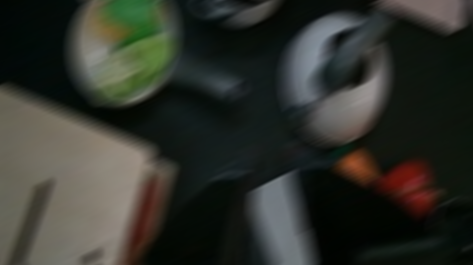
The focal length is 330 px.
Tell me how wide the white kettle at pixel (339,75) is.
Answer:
112 mm
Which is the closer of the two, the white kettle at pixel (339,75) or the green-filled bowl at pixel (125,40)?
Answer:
The white kettle
